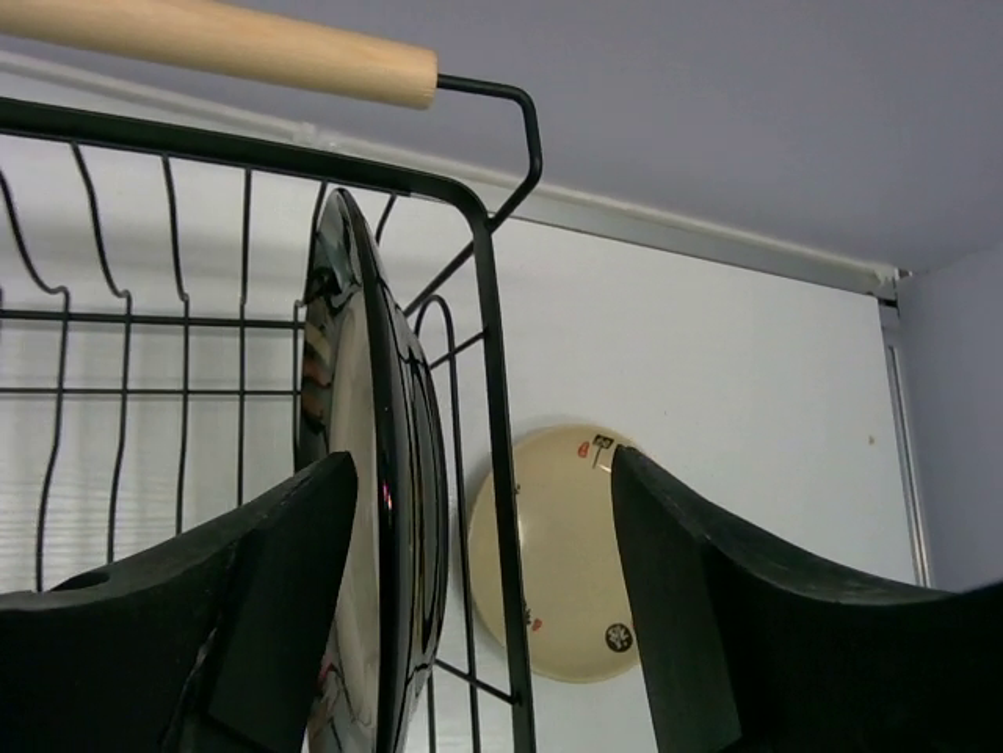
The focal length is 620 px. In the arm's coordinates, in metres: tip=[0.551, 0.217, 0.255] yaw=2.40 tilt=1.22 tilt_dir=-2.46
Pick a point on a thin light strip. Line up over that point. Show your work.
Thin light strip: at (706, 236)
Going straight down, the gripper lands at: (453, 477)
Offset right in the picture ≈ 0.261 m
Offset up in the picture ≈ 0.233 m
Picture right, in the arm's axes = (cos(yaw), sin(yaw)) = (cos(2.40), sin(2.40)) = (-0.737, 0.675)
Picture up, in the arm's axes = (-sin(yaw), cos(yaw)) = (-0.675, -0.737)
Move = offset right * picture right + offset up * picture up = 0.261 * (-0.737, 0.675) + 0.233 * (-0.675, -0.737) = (-0.350, 0.004) m
Goal = tip + move = (0.551, 0.217) + (-0.350, 0.004) = (0.201, 0.221) m
Length of the move = sqrt((-0.350)^2 + 0.004^2) = 0.350 m
Lined up before moving (within 0.02 m)? 0.350 >= 0.02, so no
